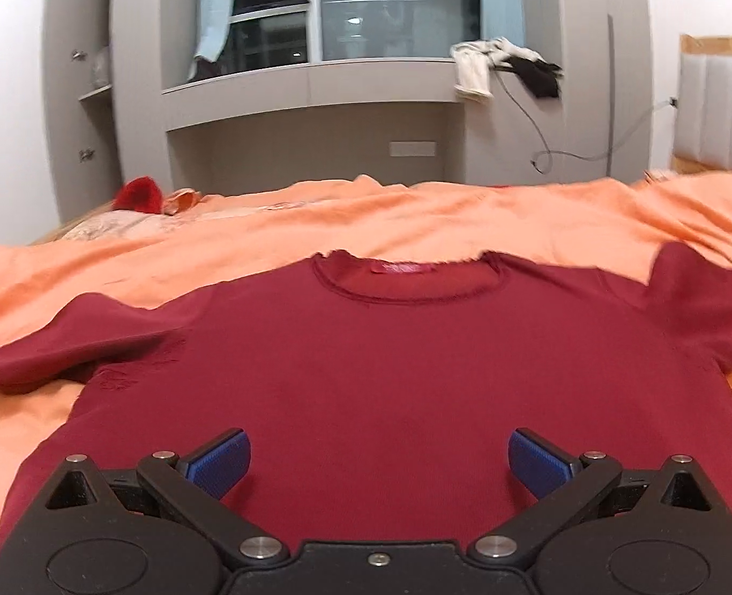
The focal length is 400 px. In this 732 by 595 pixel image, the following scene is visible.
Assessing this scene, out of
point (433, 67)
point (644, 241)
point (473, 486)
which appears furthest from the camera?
point (433, 67)

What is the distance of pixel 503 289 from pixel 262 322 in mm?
199

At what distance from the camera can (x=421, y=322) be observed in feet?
0.910

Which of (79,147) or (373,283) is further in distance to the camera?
(79,147)

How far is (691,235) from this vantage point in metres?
0.379

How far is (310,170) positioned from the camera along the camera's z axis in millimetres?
2186

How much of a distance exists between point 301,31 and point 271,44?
19.9cm

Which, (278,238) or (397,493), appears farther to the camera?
(278,238)

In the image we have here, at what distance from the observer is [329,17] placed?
2.045m

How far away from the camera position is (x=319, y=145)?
212.6 centimetres

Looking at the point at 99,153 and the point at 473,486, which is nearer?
the point at 473,486

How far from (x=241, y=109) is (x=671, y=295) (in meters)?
1.752

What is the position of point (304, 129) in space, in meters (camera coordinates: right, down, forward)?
(-0.348, -0.939, 2.082)

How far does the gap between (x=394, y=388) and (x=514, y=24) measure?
233.7 centimetres

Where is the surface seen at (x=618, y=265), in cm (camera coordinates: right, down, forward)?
(26.9, -4.1, 36.7)

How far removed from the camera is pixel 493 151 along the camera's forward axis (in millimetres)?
1652

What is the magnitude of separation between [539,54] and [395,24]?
953 millimetres

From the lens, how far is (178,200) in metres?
1.158

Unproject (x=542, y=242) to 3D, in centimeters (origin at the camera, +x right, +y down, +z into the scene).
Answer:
(20.2, -6.7, 42.7)

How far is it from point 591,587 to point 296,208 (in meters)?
0.545

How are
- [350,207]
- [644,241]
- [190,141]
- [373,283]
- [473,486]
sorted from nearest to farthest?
[473,486], [373,283], [644,241], [350,207], [190,141]

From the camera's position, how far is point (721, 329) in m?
0.228

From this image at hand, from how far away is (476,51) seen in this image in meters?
1.525
